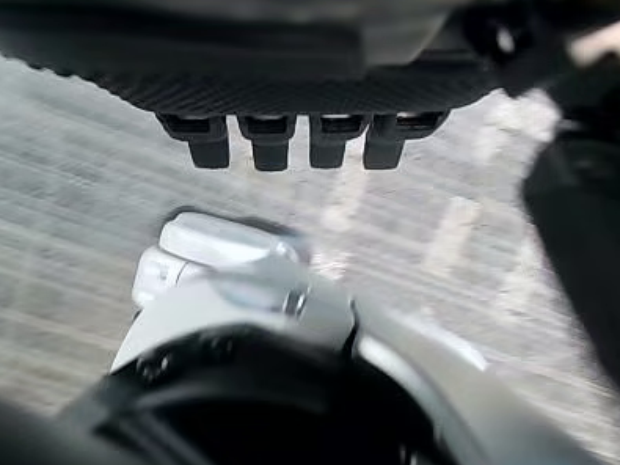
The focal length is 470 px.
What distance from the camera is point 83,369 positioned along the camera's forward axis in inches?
26.15

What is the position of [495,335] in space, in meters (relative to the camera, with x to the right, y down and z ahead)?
(0.269, 0.149, 0.687)

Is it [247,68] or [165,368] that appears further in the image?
[165,368]

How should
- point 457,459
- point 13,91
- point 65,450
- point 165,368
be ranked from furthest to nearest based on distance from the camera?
1. point 13,91
2. point 165,368
3. point 457,459
4. point 65,450

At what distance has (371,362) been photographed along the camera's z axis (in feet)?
0.26

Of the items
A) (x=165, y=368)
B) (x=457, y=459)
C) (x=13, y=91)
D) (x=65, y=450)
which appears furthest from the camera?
(x=13, y=91)

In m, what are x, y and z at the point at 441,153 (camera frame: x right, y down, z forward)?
(0.172, -0.103, 0.623)

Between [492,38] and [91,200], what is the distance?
0.64 m

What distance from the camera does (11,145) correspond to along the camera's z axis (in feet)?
1.95

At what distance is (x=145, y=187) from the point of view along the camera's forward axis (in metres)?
0.61

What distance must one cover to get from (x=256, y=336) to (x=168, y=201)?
52.6cm

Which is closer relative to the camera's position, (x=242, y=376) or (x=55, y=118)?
(x=242, y=376)

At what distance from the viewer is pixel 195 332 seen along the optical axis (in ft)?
0.43

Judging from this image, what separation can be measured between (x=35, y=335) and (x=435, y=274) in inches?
22.61

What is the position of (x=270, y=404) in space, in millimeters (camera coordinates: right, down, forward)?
(-6, 29, 77)

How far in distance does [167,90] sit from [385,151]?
8.4 centimetres

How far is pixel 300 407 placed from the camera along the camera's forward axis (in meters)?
0.08

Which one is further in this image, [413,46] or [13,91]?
[13,91]

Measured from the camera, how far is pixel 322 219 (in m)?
0.64

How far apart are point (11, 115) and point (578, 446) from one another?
69.0 centimetres

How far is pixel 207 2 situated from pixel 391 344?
0.189ft

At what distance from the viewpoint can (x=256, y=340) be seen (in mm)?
123

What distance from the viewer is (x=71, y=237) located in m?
0.62
